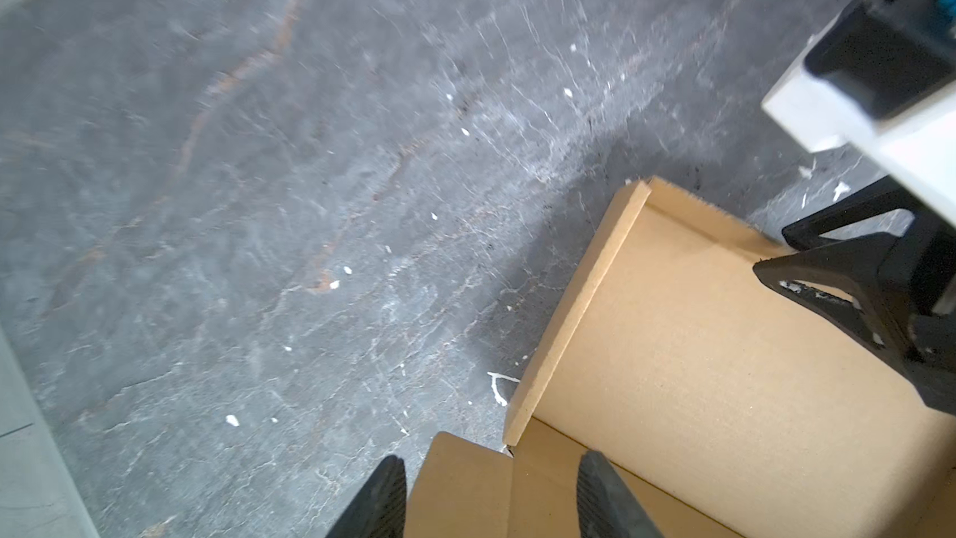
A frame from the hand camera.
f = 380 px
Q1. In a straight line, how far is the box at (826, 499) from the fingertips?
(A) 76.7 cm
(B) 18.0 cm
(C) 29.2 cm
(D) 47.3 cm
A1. (C)

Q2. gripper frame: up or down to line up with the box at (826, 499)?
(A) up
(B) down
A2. (B)

